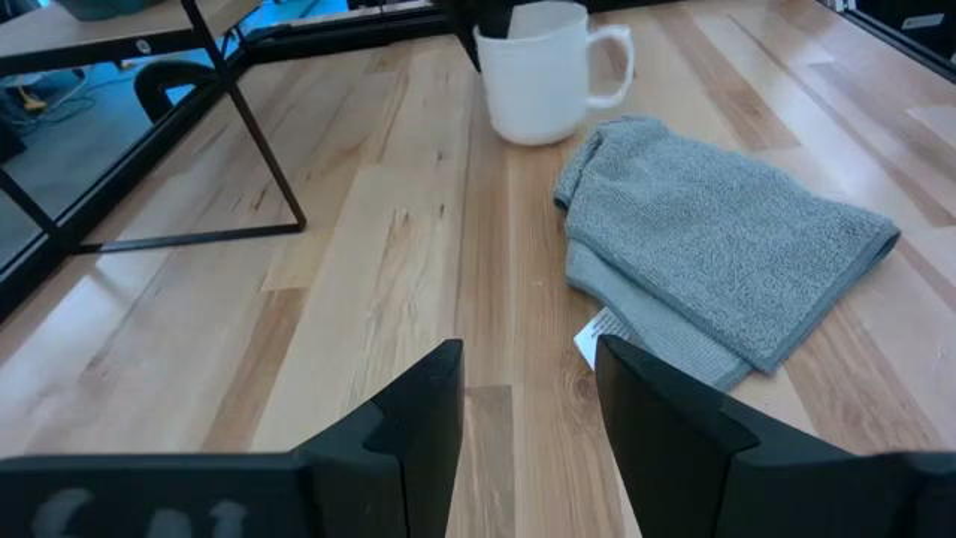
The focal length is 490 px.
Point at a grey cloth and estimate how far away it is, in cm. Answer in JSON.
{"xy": [719, 256], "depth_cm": 27.6}
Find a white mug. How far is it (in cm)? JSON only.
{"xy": [535, 75], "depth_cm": 34.5}
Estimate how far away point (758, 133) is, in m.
0.381
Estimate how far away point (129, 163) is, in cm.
45.9
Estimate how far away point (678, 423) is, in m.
0.069
